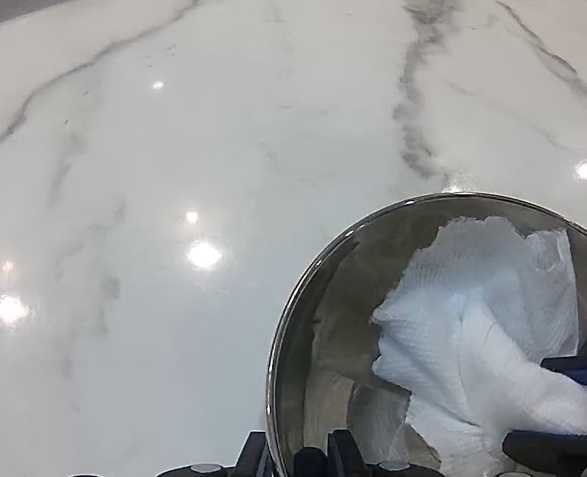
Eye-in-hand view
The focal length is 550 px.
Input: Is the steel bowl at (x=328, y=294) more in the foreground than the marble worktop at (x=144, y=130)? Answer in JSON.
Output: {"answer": true}
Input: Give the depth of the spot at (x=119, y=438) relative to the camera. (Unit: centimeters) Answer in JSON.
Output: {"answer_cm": 18.9}
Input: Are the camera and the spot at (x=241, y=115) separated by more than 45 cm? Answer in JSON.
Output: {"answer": false}
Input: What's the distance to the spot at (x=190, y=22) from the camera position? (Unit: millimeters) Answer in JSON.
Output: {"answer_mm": 332}
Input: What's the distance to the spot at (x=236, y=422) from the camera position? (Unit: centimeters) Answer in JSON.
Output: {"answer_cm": 19.5}
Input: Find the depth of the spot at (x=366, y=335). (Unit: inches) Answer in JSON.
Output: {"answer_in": 6.4}
